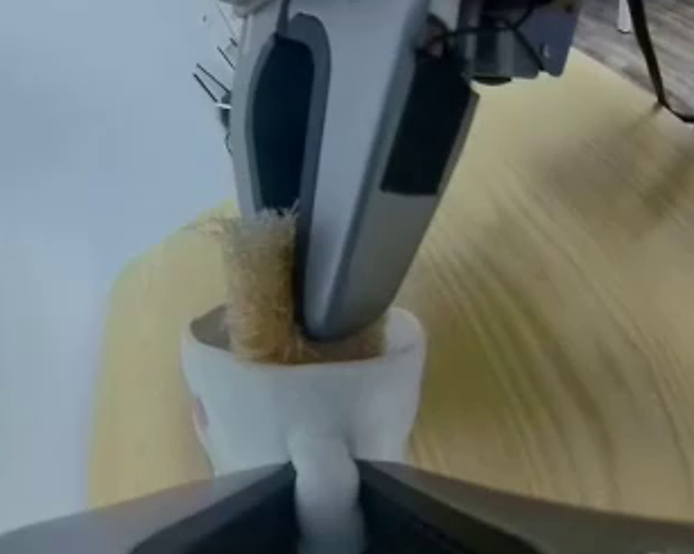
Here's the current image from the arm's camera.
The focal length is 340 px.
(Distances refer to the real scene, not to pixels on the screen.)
Q: how far between pixel (335, 301) and pixel (120, 179)
A: ~0.589 m.
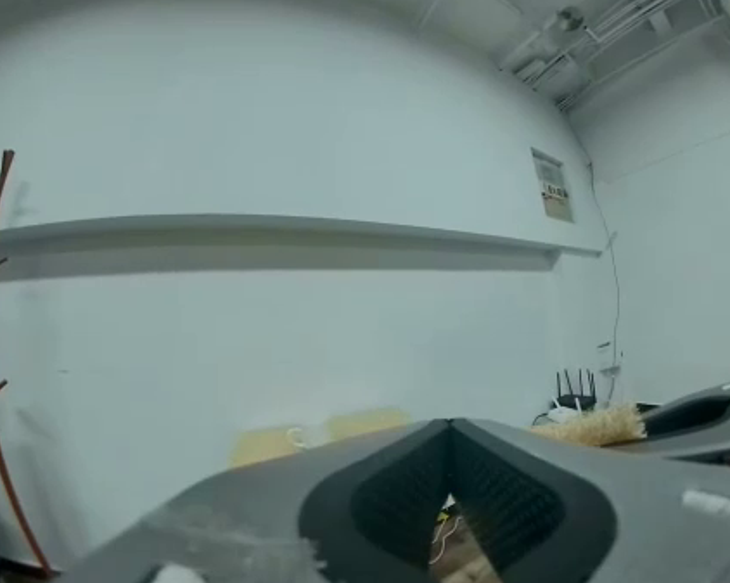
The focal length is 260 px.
Q: how far between pixel (459, 282) and pixel (666, 371)
A: ~1.839 m.
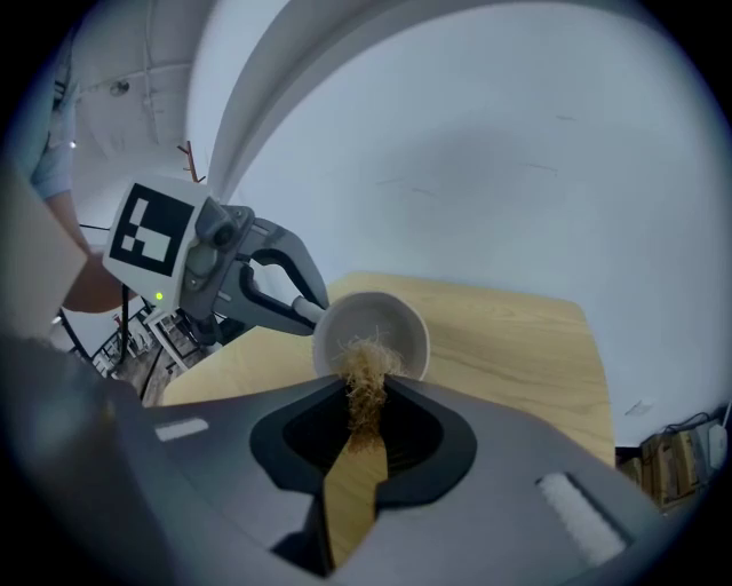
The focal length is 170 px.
Q: how far between pixel (225, 260) and pixel (485, 383)
A: ~0.296 m.
